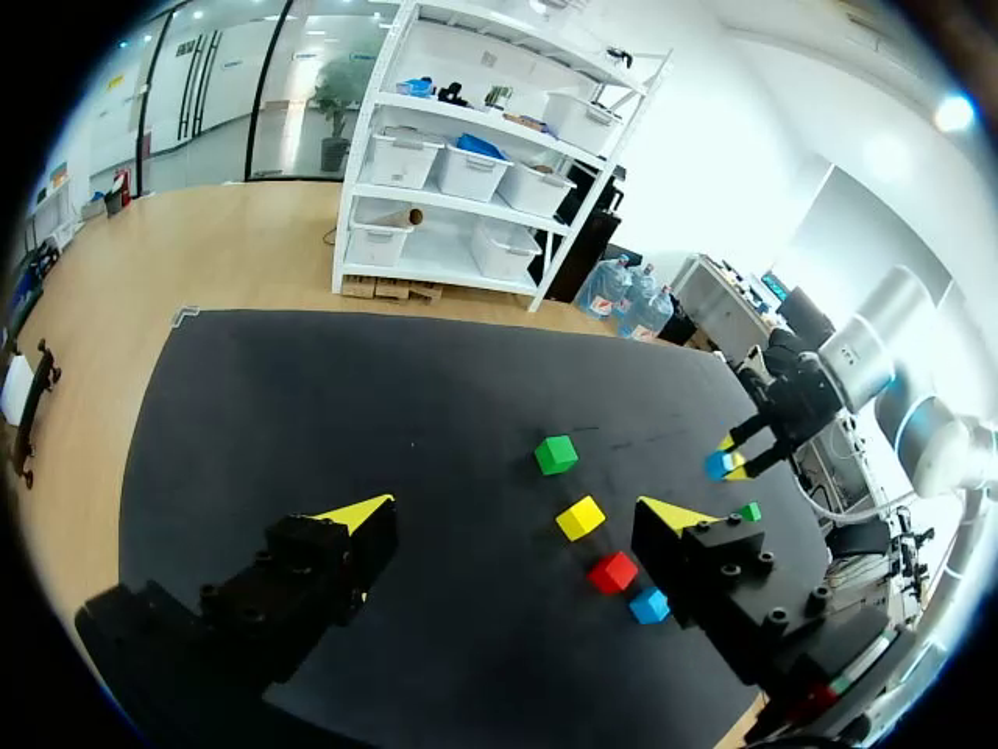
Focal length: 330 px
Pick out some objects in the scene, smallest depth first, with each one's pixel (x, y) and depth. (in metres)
red cube: [613, 573], 0.255 m
yellow cube: [585, 515], 0.288 m
green cube: [557, 454], 0.325 m
white plastic bin: [399, 156], 1.011 m
white storage shelf: [498, 124], 1.021 m
white plastic bin: [576, 120], 1.059 m
white storage shelf: [429, 194], 1.154 m
white plastic bin: [473, 175], 1.173 m
cardboard tube: [412, 216], 1.243 m
white plastic bin: [368, 244], 1.269 m
white plastic bin: [527, 189], 1.309 m
white plastic bin: [501, 250], 1.528 m
white storage shelf: [429, 255], 1.559 m
large water bottle: [610, 281], 1.962 m
large water bottle: [643, 284], 1.980 m
large water bottle: [644, 320], 1.995 m

